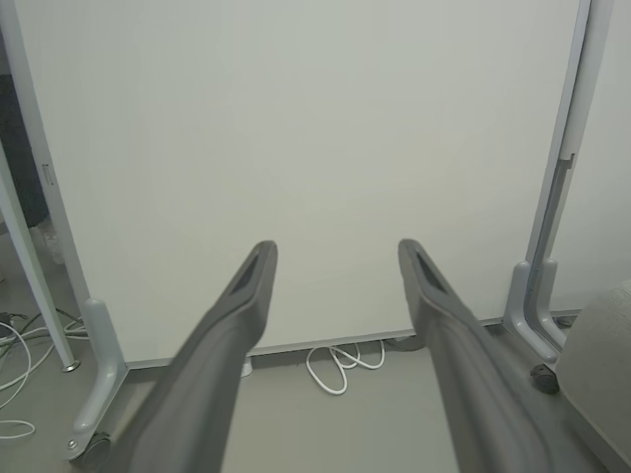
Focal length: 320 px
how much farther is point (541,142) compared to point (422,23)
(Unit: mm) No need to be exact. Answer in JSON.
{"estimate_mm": 104}
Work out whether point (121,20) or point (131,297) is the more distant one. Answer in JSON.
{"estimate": "point (131,297)"}
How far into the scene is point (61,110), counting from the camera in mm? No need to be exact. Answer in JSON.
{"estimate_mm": 540}
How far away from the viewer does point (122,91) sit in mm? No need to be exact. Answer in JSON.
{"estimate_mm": 537}
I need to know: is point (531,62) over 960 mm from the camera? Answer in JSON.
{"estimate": false}
